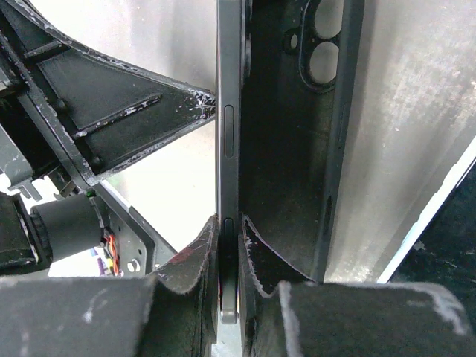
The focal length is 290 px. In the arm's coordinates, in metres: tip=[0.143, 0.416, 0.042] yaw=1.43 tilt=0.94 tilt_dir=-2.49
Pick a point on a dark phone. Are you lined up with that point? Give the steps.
Dark phone: pixel (227, 89)
Where the gripper would land, going straight down: (255, 210)
Error right in the image ~ 0.026 m (measured parallel to the ground, though from here the point appears left of the landing spot)
Error up in the image ~ 0.062 m
Image right, in the arm's axes = (cos(yaw), sin(yaw)) = (cos(1.43), sin(1.43)) = (0.140, 0.990)
Image up, in the arm's axes = (-sin(yaw), cos(yaw)) = (-0.990, 0.140)
Move = error right * image right + error up * image up = 0.026 * (0.140, 0.990) + 0.062 * (-0.990, 0.140) = (-0.058, 0.034) m
Target = tip + move = (0.143, 0.416) + (-0.058, 0.034) = (0.085, 0.450) m
Distance to move = sqrt((-0.058)**2 + 0.034**2) = 0.067 m
Lined up (within 0.02 m)? 0.067 >= 0.02, so no
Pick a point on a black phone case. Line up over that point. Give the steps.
Black phone case: pixel (286, 156)
Where the gripper would land, going straight down: (255, 210)
Error right in the image ~ 0.018 m
Error up in the image ~ 0.033 m
Image right, in the arm's axes = (cos(yaw), sin(yaw)) = (cos(1.43), sin(1.43)) = (0.140, 0.990)
Image up, in the arm's axes = (-sin(yaw), cos(yaw)) = (-0.990, 0.140)
Move = error right * image right + error up * image up = 0.018 * (0.140, 0.990) + 0.033 * (-0.990, 0.140) = (-0.030, 0.022) m
Target = tip + move = (0.143, 0.416) + (-0.030, 0.022) = (0.113, 0.438) m
Distance to move = sqrt((-0.030)**2 + 0.022**2) = 0.037 m
Lined up before the move (within 0.02 m)? 0.037 >= 0.02, so no
